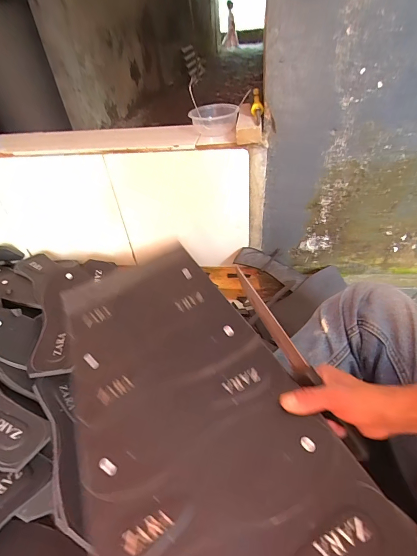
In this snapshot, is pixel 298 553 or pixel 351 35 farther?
pixel 351 35

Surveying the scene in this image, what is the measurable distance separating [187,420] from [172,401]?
1.36 inches

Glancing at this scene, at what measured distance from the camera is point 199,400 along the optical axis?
386 mm

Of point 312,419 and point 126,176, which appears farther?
point 126,176

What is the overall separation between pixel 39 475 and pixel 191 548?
26.6 cm

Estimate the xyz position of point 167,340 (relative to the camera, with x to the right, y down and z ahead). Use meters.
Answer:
(-0.060, 0.094, 0.466)

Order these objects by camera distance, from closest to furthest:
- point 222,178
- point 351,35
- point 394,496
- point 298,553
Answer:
point 298,553, point 394,496, point 351,35, point 222,178

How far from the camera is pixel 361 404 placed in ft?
1.08

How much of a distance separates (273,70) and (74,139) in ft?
1.46

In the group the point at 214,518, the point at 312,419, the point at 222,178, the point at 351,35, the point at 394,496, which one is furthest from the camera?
the point at 222,178

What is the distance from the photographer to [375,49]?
0.48 meters

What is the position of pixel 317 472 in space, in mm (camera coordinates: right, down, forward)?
(106, 189, 303)

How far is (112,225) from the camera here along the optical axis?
0.77 m

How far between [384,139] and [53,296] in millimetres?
683

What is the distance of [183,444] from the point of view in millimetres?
349

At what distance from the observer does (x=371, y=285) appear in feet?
1.55

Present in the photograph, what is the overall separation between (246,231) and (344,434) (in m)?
0.47

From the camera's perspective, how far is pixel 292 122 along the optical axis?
0.58 metres

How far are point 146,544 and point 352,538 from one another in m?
0.18

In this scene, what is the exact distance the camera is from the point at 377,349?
43.8 centimetres

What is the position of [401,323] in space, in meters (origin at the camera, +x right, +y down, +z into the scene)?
(0.272, 0.064, 0.440)

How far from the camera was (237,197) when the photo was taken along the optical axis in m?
0.67

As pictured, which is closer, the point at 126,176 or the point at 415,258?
the point at 126,176
